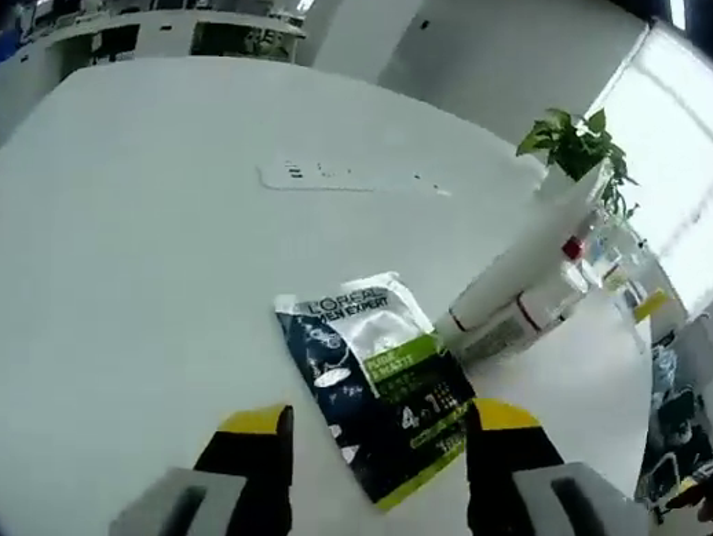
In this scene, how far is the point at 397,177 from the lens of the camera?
15.49 inches

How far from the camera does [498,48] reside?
1826 mm

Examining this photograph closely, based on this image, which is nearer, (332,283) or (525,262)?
(525,262)

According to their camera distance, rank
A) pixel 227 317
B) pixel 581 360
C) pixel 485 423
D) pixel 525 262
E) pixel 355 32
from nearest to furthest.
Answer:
pixel 485 423
pixel 525 262
pixel 227 317
pixel 581 360
pixel 355 32

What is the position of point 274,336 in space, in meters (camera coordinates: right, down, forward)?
(-0.054, 0.045, 0.182)

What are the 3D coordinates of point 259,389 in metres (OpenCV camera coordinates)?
(-0.059, 0.071, 0.156)

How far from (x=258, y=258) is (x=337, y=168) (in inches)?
7.08

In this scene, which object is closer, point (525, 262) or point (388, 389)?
point (525, 262)

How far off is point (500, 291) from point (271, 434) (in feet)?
0.512

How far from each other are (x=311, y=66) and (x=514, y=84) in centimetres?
172.1

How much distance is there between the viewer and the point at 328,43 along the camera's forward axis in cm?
184.6

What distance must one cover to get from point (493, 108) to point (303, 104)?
2.338 metres

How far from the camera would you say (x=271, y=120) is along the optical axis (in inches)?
14.60

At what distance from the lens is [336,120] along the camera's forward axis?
0.456 m

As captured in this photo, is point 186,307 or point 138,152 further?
point 138,152

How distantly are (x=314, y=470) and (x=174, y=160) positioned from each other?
30.4cm

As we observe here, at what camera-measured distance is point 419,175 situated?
1.410 feet

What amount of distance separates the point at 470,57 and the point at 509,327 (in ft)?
9.674

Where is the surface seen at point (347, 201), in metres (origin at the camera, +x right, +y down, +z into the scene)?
(-0.010, -0.071, 0.307)

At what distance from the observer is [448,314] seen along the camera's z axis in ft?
0.697

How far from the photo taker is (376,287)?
0.240 meters

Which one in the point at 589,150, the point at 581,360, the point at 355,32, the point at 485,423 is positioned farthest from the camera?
the point at 355,32

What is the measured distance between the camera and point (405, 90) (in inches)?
108.48
